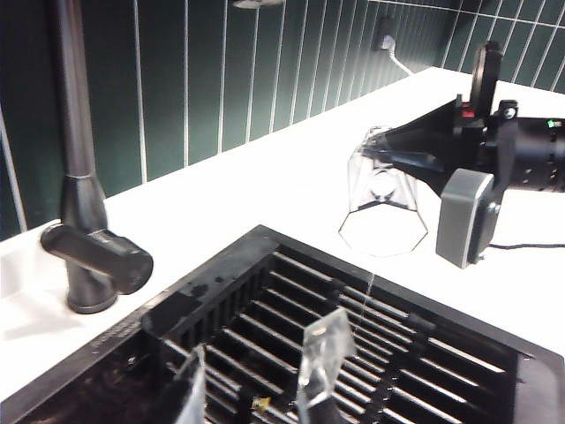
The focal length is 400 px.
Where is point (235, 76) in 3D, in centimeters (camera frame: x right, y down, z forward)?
(-8.3, -20.6, 60.7)

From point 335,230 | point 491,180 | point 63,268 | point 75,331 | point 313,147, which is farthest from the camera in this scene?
point 313,147

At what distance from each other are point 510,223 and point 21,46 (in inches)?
28.49

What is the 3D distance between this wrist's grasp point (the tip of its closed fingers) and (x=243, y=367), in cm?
37.8

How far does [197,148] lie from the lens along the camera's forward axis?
589 millimetres

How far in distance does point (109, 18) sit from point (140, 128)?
125 millimetres

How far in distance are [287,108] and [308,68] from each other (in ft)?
0.311

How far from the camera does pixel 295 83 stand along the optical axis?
0.775 m

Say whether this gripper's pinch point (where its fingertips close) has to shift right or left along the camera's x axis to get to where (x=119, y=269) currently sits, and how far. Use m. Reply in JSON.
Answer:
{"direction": "left", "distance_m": 0.129}

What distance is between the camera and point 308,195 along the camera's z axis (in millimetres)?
685

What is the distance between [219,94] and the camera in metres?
0.591

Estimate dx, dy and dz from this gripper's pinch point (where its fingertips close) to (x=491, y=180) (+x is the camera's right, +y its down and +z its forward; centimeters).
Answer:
(13.5, -5.8, 15.7)

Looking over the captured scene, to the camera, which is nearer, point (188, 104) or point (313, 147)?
point (188, 104)

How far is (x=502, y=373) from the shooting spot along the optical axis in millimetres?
426

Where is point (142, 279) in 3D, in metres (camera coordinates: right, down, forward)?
(-0.130, 0.059, 0.354)

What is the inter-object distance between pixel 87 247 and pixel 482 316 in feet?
1.423

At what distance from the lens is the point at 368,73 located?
1.116 meters

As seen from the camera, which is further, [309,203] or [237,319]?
[309,203]

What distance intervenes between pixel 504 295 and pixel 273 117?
47.8 centimetres

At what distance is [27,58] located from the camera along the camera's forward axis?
345 millimetres

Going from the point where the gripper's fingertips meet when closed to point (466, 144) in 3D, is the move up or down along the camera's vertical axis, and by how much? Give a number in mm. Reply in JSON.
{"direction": "up", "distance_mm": 89}

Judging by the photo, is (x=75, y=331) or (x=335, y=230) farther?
(x=335, y=230)

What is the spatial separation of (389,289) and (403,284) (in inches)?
1.33

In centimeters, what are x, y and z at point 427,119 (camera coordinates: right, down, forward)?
(11.3, -7.7, 33.1)

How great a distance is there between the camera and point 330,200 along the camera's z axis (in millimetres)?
683

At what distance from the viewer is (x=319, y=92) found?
0.886 m

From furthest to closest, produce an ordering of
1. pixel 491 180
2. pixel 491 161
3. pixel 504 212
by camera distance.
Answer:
pixel 504 212
pixel 491 161
pixel 491 180
